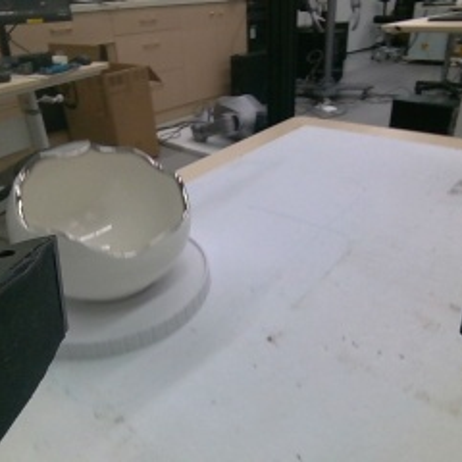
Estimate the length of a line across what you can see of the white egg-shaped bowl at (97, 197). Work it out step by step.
Real size: about 12.6 cm
Edges: (41, 154), (161, 274)
Size in the image = sqrt((161 - 41)^2 + (274 - 154)^2) = 170 px
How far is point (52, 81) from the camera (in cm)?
141.1
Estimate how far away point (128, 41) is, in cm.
270.1
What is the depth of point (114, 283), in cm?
28.7
